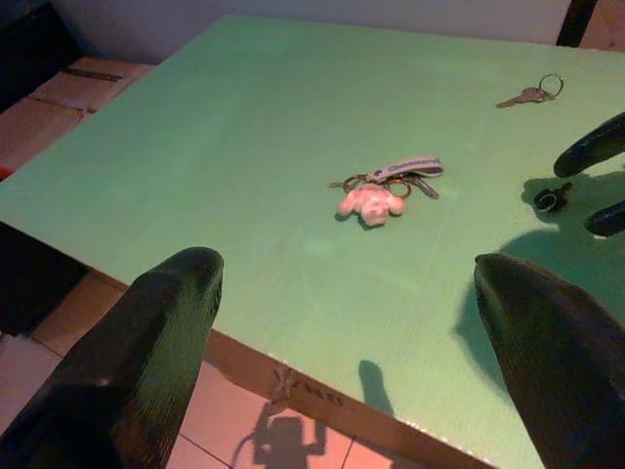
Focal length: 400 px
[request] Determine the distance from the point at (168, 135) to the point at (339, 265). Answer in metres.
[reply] ~0.263 m
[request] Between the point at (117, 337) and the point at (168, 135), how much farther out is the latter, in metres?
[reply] ~0.374 m
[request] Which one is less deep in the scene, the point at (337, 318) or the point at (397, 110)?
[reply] the point at (337, 318)
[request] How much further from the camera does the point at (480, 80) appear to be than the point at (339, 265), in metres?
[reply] ~0.126 m
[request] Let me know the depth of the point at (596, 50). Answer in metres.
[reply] ~0.444 m
